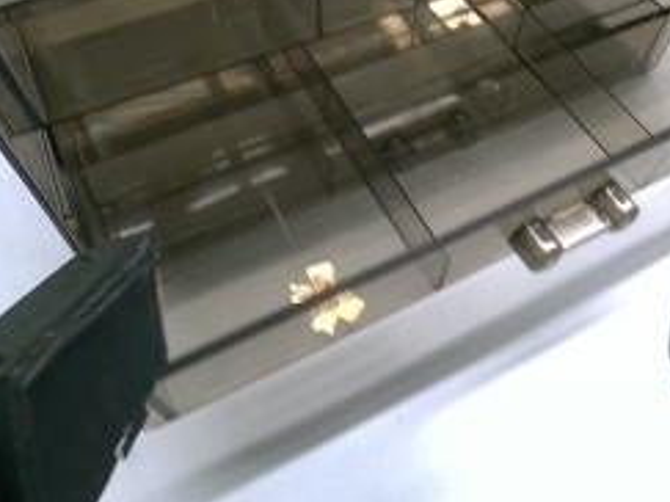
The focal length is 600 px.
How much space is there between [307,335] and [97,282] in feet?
0.208

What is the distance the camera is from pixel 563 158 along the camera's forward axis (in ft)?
0.736

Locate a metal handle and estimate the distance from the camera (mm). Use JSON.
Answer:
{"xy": [572, 224], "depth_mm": 149}

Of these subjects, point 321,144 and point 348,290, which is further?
point 321,144

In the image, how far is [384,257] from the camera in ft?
0.667

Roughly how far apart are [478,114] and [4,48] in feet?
0.498

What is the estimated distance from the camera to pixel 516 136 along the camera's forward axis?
230 mm

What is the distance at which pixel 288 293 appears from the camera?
0.198m

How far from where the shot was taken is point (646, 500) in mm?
162

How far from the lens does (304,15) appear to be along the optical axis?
0.148 m

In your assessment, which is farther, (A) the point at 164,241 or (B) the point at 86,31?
(A) the point at 164,241

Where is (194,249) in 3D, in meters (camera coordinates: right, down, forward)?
(-0.048, -0.001, 0.207)

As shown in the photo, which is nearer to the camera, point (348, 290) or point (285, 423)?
point (348, 290)

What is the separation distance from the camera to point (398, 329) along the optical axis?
7.51 inches

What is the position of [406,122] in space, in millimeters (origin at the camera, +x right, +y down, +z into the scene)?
(25, -44, 202)

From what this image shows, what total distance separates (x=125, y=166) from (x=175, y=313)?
0.173 ft

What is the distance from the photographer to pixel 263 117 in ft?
0.576
